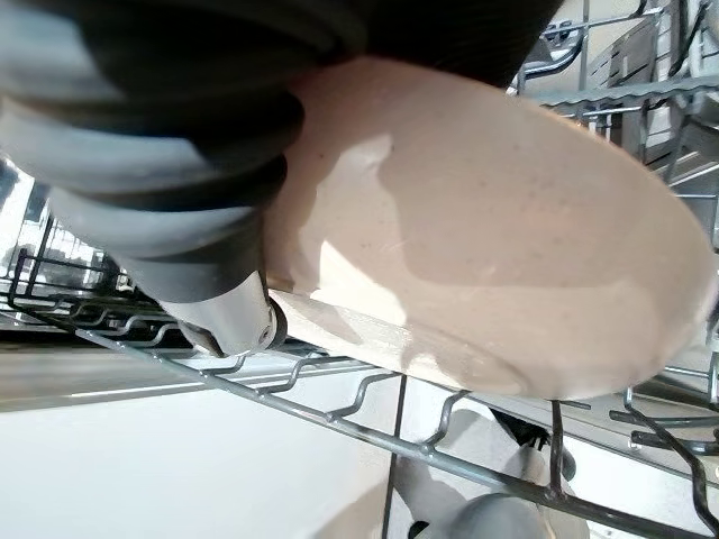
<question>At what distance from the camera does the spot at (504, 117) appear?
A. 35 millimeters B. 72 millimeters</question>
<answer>B.</answer>
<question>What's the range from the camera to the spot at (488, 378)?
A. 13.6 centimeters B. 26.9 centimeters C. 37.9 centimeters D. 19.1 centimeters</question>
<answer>A.</answer>
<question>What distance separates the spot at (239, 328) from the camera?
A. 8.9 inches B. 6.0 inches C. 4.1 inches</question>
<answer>C.</answer>
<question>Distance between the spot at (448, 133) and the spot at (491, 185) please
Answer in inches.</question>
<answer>0.6 inches.</answer>
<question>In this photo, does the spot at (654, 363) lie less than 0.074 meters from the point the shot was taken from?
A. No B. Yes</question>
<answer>A.</answer>
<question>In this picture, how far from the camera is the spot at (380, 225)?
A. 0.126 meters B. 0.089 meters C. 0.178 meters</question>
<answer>B.</answer>
